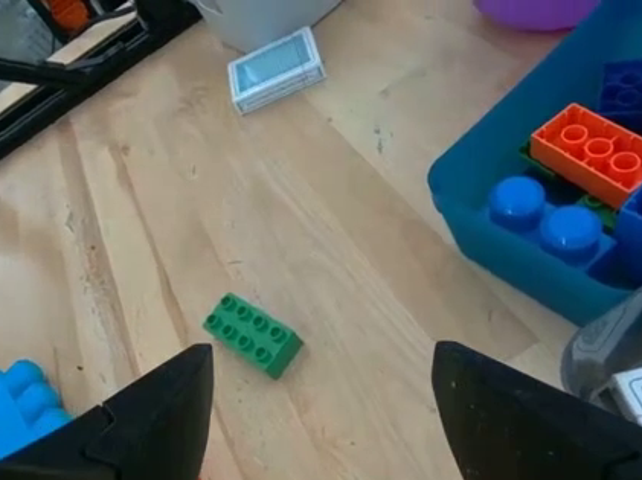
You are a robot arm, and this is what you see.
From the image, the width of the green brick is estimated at 3.3 cm.
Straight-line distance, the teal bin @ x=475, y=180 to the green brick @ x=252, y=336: 16.9 cm.
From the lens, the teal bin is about 29.7 cm away.
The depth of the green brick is 32.4 cm.
